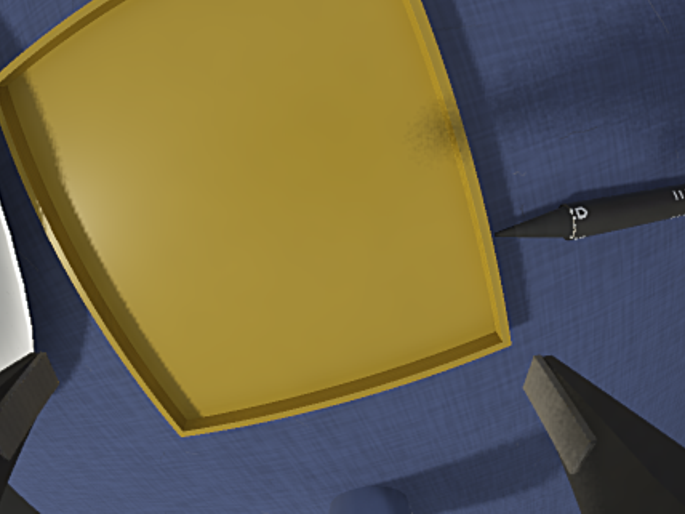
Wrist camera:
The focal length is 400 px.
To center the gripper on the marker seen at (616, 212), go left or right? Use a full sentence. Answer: Aligning the TCP with the marker seen at (616, 212) requires a shift to the right.
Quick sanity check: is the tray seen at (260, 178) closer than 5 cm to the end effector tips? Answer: no
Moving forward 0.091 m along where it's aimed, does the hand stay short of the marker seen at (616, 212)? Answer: no
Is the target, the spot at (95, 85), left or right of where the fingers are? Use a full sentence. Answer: Compared with the jaws, the spot at (95, 85) is off to the left.
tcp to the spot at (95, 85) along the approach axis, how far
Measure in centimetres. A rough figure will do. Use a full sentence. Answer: The fingertips would come level with the spot at (95, 85) after a forward move of 9 cm.
